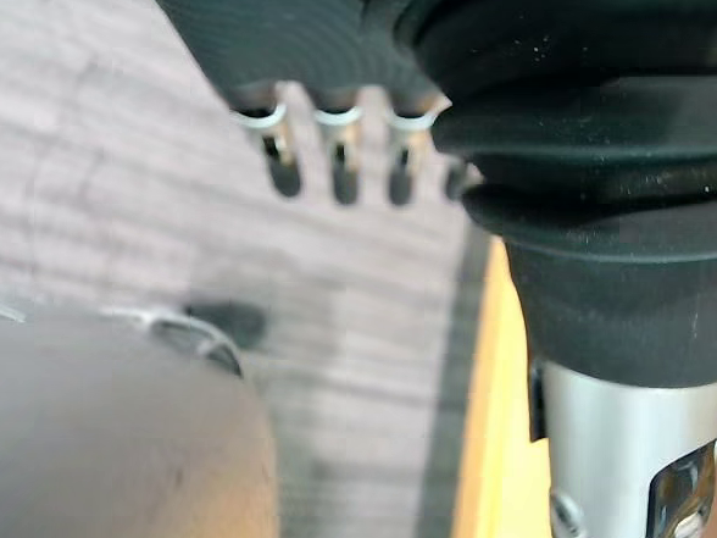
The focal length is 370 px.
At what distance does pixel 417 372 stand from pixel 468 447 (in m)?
0.17

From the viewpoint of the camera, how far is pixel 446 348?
674mm

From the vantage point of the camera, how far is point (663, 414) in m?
0.07

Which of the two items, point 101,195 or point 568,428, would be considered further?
point 101,195

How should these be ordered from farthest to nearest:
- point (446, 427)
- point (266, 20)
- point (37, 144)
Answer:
point (446, 427), point (37, 144), point (266, 20)

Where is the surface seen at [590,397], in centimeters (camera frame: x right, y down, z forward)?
(4.8, 2.6, 7.7)

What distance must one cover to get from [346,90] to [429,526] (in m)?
0.71

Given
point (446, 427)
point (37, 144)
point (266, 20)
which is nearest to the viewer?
point (266, 20)

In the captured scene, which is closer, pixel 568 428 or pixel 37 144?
pixel 568 428

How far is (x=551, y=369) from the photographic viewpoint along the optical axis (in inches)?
3.21

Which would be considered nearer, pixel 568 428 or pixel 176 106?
pixel 568 428

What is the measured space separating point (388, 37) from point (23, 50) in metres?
0.70

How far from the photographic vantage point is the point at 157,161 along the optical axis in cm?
55.8

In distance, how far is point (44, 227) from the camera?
0.50m

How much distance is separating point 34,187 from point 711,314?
672mm

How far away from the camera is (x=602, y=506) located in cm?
8.3

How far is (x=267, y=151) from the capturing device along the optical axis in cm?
15.5

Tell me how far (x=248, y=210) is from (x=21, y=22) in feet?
1.32

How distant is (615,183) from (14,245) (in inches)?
25.52

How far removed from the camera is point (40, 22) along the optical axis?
53.4cm

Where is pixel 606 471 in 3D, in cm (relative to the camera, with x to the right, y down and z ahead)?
(5.4, 4.4, 8.1)

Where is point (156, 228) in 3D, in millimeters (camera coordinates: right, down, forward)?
(-294, -59, 543)

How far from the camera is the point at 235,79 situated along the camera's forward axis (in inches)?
4.02
